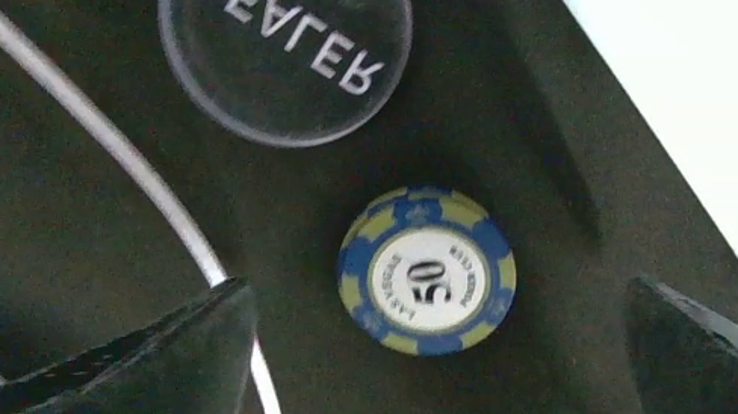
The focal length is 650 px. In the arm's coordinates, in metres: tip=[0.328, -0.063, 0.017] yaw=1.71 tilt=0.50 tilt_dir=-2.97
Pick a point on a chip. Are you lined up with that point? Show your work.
Chip: pixel (427, 278)
Where the gripper would land: (436, 290)
Offset right in the image ≈ -0.003 m
Offset up in the image ≈ 0.003 m
Image right, in the arm's axes = (cos(yaw), sin(yaw)) = (cos(1.71), sin(1.71)) = (-0.139, 0.990)
Image up, in the arm's axes = (-sin(yaw), cos(yaw)) = (-0.990, -0.139)
Move = offset right × image right + offset up × image up = -0.003 × (-0.139, 0.990) + 0.003 × (-0.990, -0.139) = (-0.003, -0.003) m
Target = tip + move = (0.328, -0.063) + (-0.003, -0.003) = (0.325, -0.066) m
Length of the move = √((-0.003)² + (-0.003)²) = 0.004 m
Lined up (within 0.02 m)? 0.004 < 0.02, so yes
